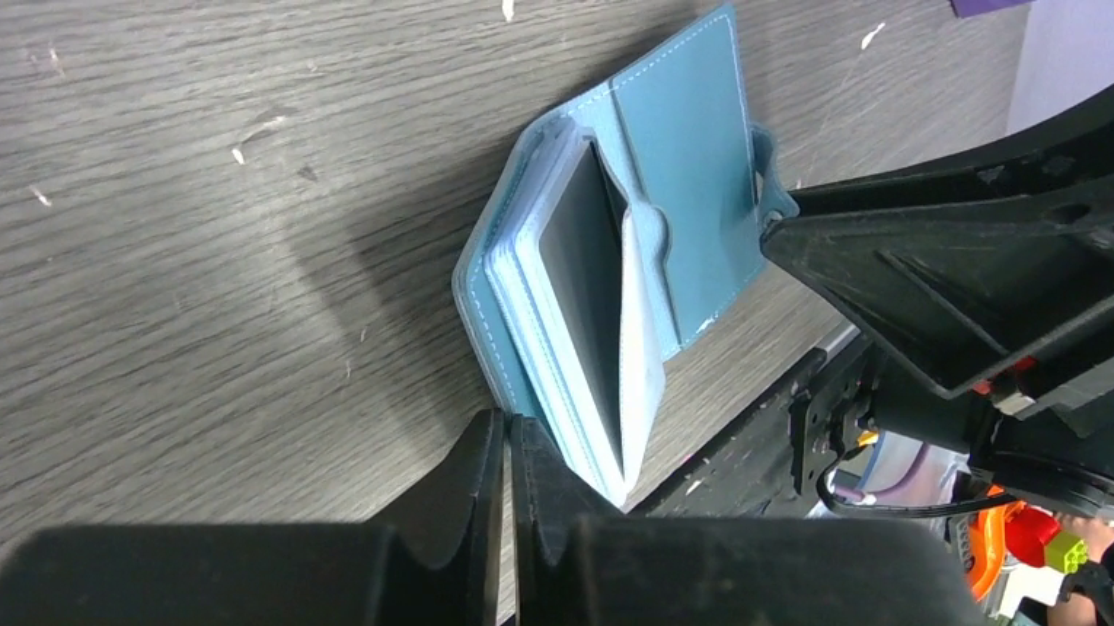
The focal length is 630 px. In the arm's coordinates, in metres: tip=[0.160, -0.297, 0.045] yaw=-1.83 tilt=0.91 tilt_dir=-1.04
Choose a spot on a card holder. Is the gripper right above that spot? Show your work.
Card holder: pixel (676, 141)
Spot straight below the gripper: (420, 392)
Error right in the picture ≈ 0.086 m
Error up in the picture ≈ 0.068 m
Picture right, in the arm's axes = (cos(yaw), sin(yaw)) = (cos(-1.83), sin(-1.83)) = (-0.256, -0.967)
Picture up, in the arm's axes = (-sin(yaw), cos(yaw)) = (0.967, -0.256)
Move = error right * picture right + error up * picture up = 0.086 * (-0.256, -0.967) + 0.068 * (0.967, -0.256) = (0.044, -0.101) m
New position = tip + move = (0.160, -0.297) + (0.044, -0.101) = (0.204, -0.398) m
Distance to move = sqrt(0.044^2 + (-0.101)^2) = 0.110 m
Lined up (within 0.02 m)? 0.110 >= 0.02, so no
